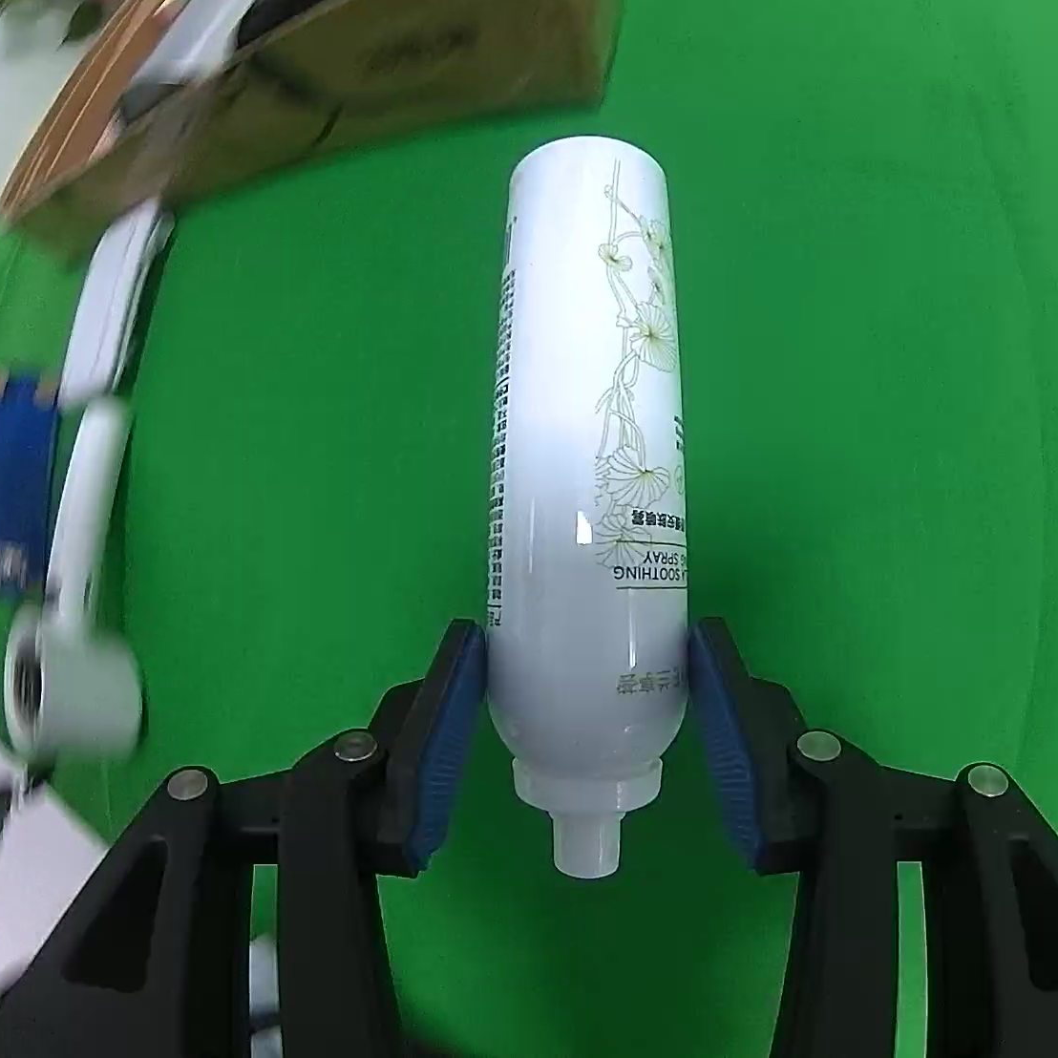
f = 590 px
Of the cardboard box and the white bottle at column 587, row 482, which lies nearer to the camera?
Answer:
white bottle
Before I do anything, I need to know how wide the white bottle at column 587, row 482 is. (Unit: cm)
Answer:
4.1
